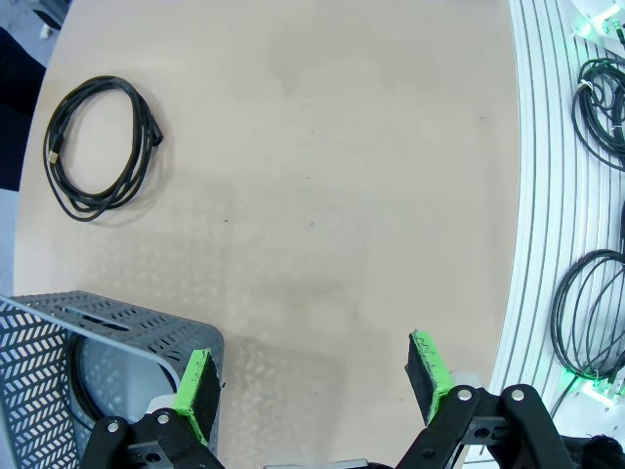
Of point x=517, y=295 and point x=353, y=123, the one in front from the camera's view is point x=353, y=123.
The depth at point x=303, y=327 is 33.2 cm.
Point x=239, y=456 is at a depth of 33.7 cm.
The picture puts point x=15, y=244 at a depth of 34.9 cm.
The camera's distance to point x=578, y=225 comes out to 45.6 cm.
